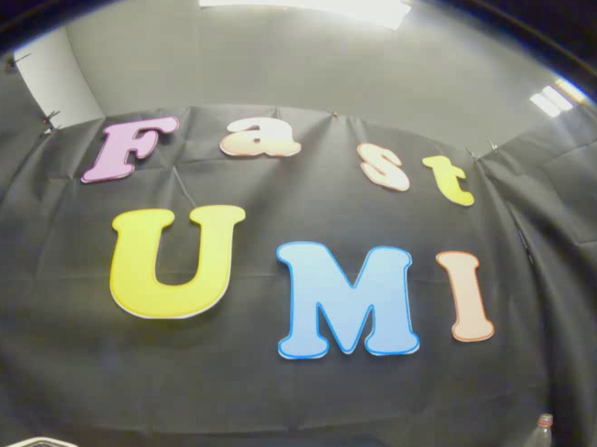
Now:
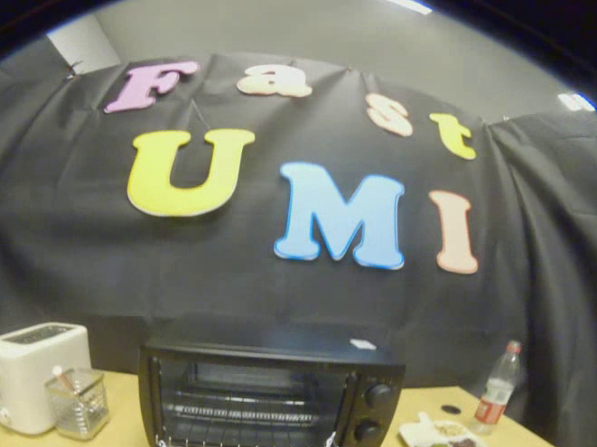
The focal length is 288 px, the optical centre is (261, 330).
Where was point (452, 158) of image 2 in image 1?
[451, 208]
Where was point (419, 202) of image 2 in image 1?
[427, 269]
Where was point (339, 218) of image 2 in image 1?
[346, 305]
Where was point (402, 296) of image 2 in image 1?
[418, 378]
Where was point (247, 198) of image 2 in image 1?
[242, 288]
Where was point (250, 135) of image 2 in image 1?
[240, 212]
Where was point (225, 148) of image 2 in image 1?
[213, 230]
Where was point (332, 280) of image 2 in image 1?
[344, 375]
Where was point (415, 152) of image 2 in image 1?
[415, 208]
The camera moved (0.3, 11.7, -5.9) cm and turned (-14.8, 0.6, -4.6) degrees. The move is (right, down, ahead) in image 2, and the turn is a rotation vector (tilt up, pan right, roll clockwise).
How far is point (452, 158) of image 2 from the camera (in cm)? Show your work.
In image 1: (451, 208)
Lens distortion: too large to triangulate
Estimated depth ≈ 71.2 cm
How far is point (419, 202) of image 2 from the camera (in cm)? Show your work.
In image 1: (427, 269)
Lens distortion: too large to triangulate
Estimated depth ≈ 73.3 cm
